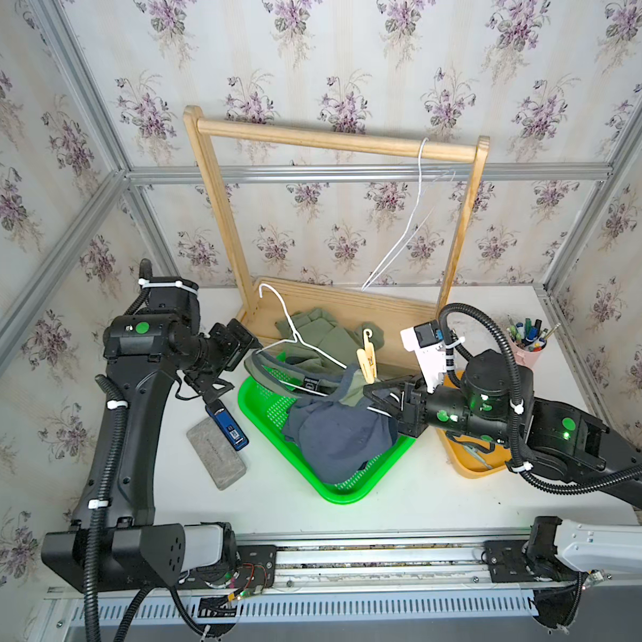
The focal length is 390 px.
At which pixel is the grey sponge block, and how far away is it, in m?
(225, 465), 0.842 m
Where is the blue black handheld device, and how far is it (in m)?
(239, 442), 0.883 m
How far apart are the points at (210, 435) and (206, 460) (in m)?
0.059
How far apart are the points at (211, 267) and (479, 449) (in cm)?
98.8
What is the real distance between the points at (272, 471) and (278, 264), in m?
0.621
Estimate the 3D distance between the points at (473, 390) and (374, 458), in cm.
52.3
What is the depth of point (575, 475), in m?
0.434
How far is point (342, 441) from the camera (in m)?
0.822
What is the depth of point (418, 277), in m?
1.259
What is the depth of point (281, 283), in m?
1.201
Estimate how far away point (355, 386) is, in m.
0.590
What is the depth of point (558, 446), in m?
0.436
